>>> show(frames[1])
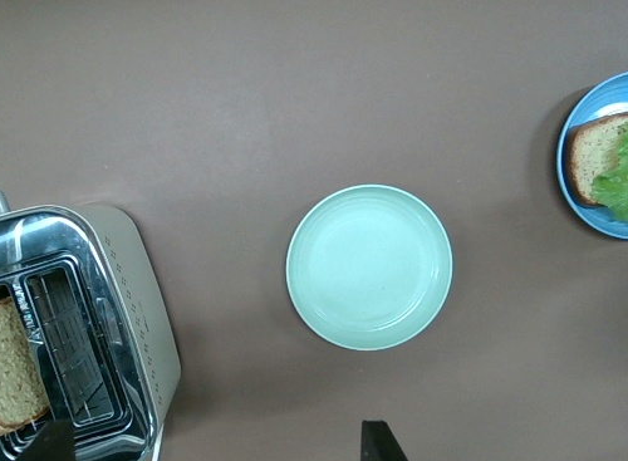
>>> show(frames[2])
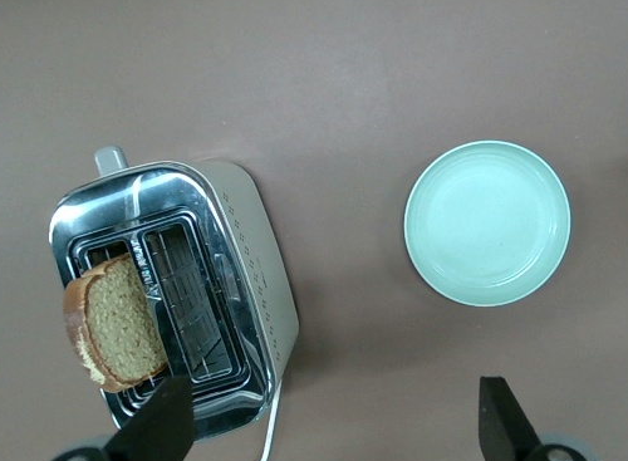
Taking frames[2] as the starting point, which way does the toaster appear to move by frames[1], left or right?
left

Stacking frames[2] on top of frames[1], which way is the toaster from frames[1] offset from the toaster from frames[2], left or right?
left

